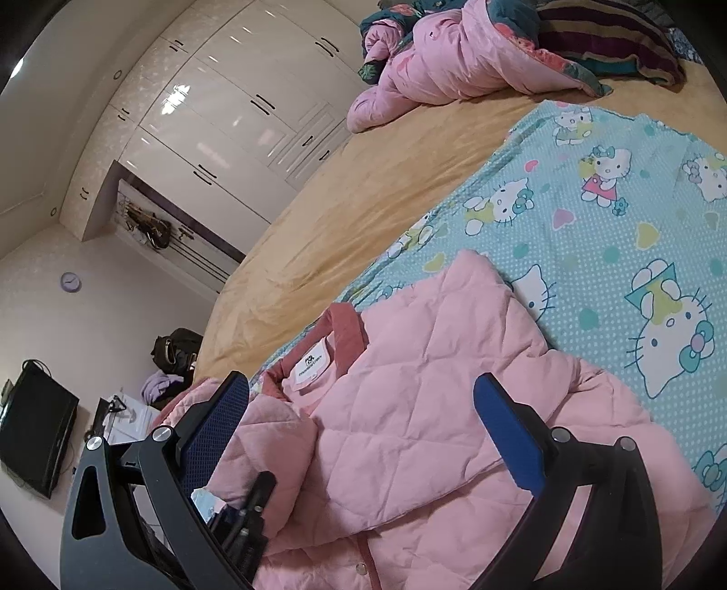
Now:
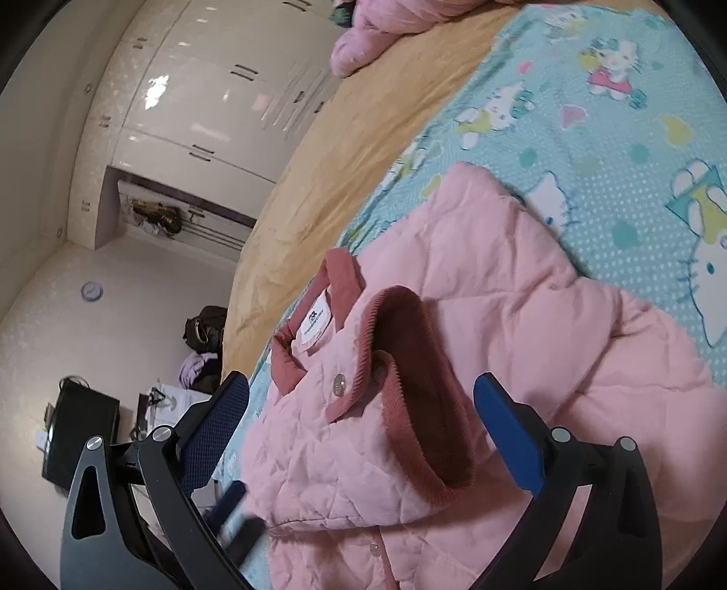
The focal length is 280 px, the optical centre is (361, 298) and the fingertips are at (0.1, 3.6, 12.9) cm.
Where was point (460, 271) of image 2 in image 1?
[461, 338]
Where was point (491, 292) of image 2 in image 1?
[483, 356]
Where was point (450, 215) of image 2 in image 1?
[457, 293]
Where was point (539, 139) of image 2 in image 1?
[532, 235]
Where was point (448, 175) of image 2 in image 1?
[458, 260]
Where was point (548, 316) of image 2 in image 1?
[524, 375]
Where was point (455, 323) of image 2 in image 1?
[453, 378]
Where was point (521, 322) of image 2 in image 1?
[504, 378]
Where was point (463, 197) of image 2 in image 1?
[469, 281]
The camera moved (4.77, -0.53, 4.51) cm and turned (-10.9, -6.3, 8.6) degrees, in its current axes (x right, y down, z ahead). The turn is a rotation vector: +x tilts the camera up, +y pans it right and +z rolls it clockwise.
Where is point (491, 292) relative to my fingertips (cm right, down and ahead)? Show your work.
In image 1: (483, 356)
Lens distortion: too large to triangulate
Depth by eye ~ 15.9 cm
Right of the camera ~ 8.0 cm
Down from the camera ~ -0.4 cm
Offset = (right, down, depth) - fingertips = (8.0, -0.4, 15.9) - (0.1, 3.6, 12.9) = (7.9, -4.0, 3.0) cm
Between the fingers? no
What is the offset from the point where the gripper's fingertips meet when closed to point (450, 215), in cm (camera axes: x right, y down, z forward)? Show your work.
In image 1: (457, 293)
Lens distortion: small
Without the rotation = (457, 293) rotated by (10.9, 6.3, -8.6) degrees = (490, 220)
Disparity in x = 490 - 450 = 40 px
Pixels from centre = 490 - 361 = 129 px
Depth = (focal length * move right - pixels from centre * move ahead) / disparity = (280 * 4.77 - 129 * 4.51) / 40 = (1335.6 - 581.79) / 40 = 753.81 / 40 = 18.8 cm
Right of the camera ~ 6.5 cm
Down from the camera ~ -6.0 cm
Offset = (right, down, depth) - fingertips = (6.5, -6.0, 18.8) - (0.1, 3.6, 12.9) = (6.4, -9.6, 5.9) cm
Between the fingers? no
